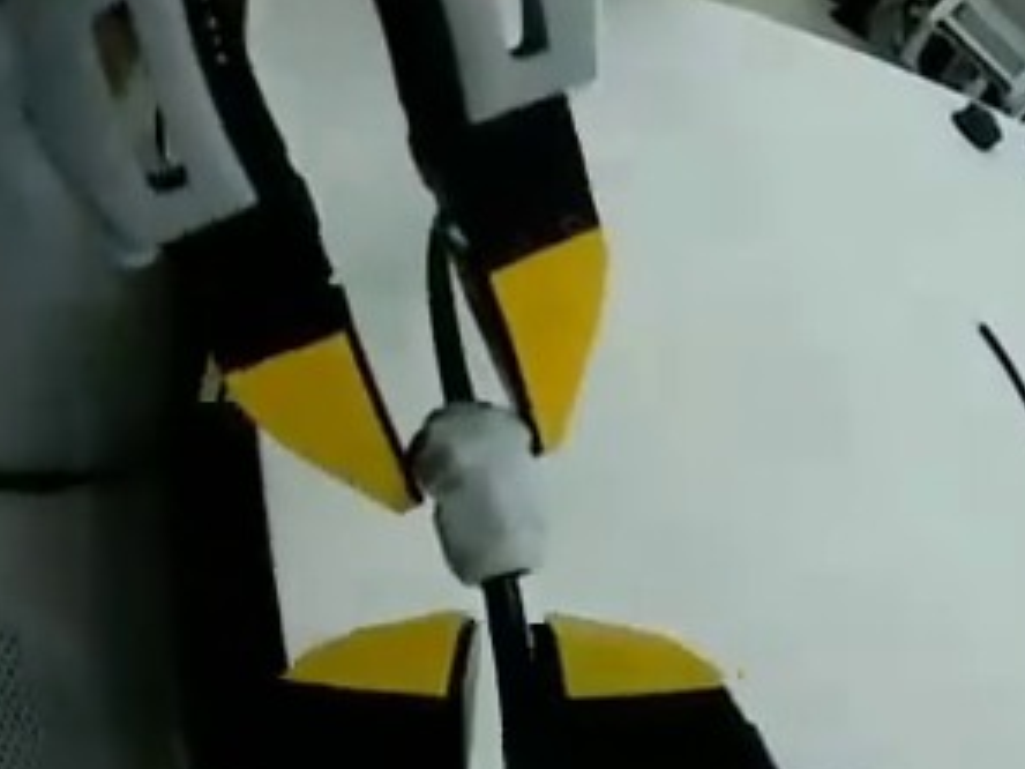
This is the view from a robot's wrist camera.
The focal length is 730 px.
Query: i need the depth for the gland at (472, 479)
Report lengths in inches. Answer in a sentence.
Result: The estimated depth of the gland at (472, 479) from the camera is 5 in.
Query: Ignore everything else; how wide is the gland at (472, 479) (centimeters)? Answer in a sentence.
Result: A grasp on the gland at (472, 479) requires a jaw opening of about 2 cm.
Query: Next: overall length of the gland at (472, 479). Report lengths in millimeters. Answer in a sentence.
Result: The object referred to as the gland at (472, 479) is roughly 30 mm long.
